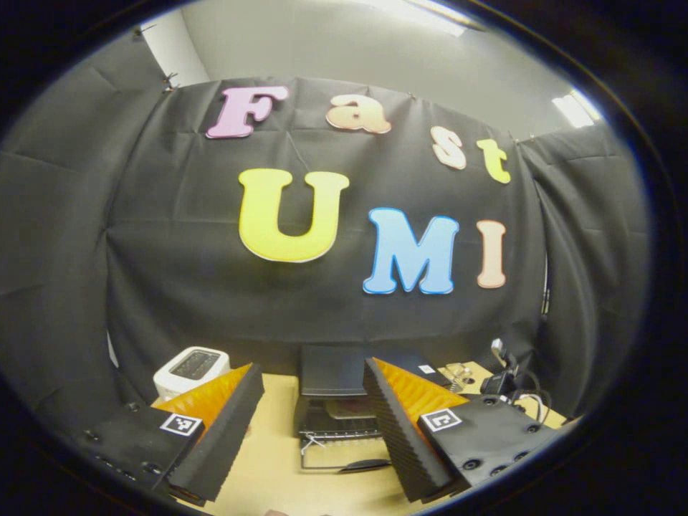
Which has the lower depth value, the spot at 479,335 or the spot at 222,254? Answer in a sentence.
Between the spot at 479,335 and the spot at 222,254, the one that comes first in depth is the spot at 222,254.
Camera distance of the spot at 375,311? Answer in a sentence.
Measured from the camera, the spot at 375,311 is 752 millimeters away.
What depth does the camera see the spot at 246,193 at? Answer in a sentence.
The spot at 246,193 is at a depth of 664 millimeters.
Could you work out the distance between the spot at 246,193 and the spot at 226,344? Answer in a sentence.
The real-world distance between the spot at 246,193 and the spot at 226,344 is approximately 576 millimeters.
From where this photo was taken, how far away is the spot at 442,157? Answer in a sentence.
The camera's distance to the spot at 442,157 comes out to 831 millimeters.
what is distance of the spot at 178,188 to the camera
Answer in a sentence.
The spot at 178,188 sits 604 millimeters from the camera.
